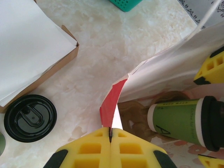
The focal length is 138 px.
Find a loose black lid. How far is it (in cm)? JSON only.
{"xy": [30, 117], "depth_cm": 27.1}
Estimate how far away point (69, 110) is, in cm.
32.0
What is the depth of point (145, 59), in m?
0.419
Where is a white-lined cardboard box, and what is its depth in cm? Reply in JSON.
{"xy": [31, 52], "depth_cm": 27.9}
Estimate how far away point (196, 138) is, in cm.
20.4
